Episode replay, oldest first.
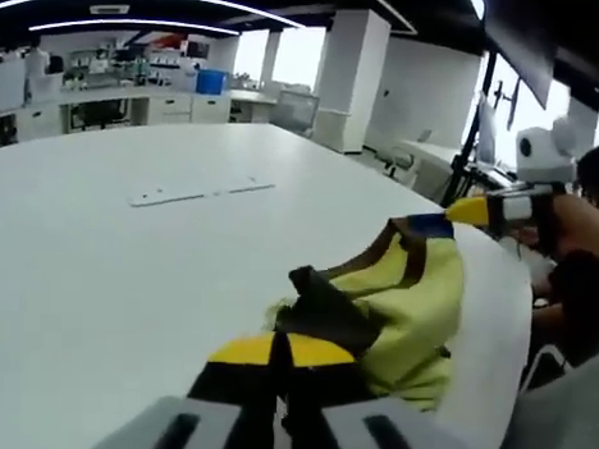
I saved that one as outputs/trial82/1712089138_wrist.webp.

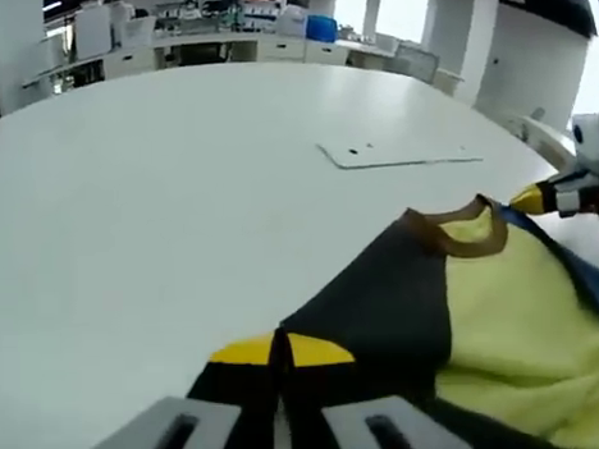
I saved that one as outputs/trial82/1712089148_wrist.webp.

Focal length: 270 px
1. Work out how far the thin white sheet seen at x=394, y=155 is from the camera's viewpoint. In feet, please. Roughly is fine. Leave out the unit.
1
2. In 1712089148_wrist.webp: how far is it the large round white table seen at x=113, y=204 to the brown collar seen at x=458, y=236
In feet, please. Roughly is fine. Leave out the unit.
1
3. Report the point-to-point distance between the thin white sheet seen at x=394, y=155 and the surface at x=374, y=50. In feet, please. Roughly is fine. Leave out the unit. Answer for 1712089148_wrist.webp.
9
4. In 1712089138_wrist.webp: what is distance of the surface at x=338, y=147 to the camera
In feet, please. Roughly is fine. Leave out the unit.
14
